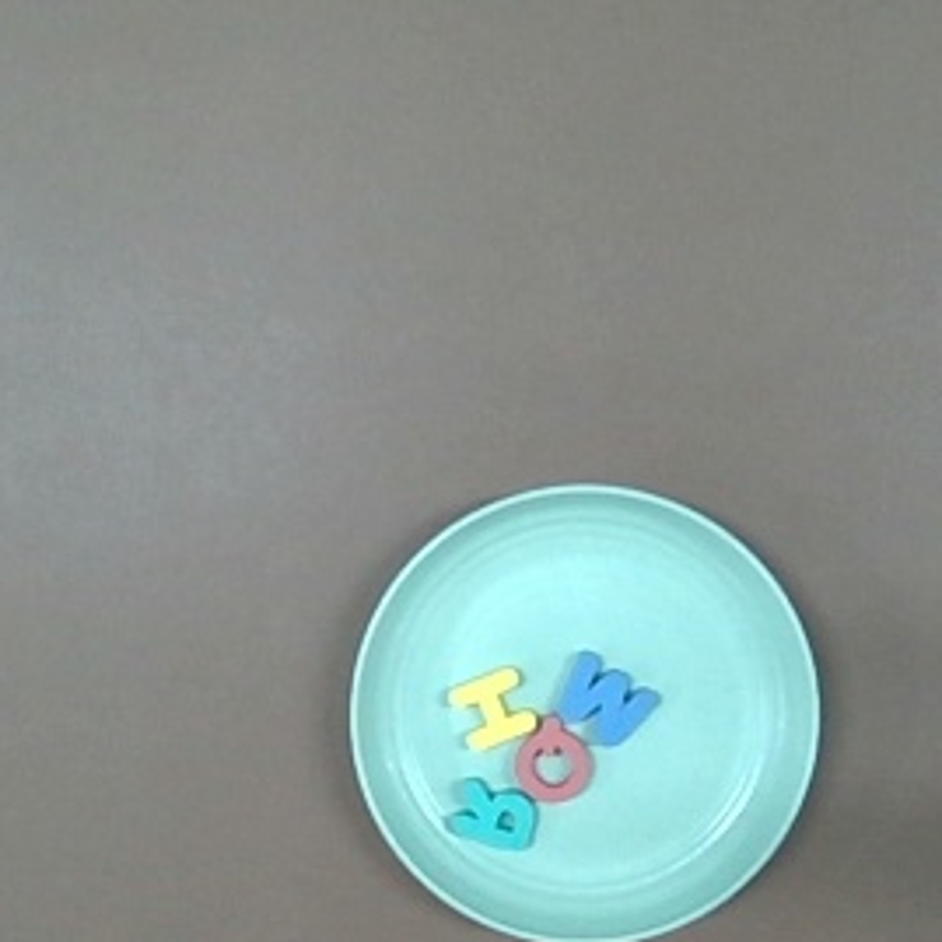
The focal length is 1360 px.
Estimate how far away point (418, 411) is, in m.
0.594
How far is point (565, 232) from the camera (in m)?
0.582
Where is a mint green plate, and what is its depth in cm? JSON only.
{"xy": [548, 576], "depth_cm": 59.5}
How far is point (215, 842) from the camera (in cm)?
62.0
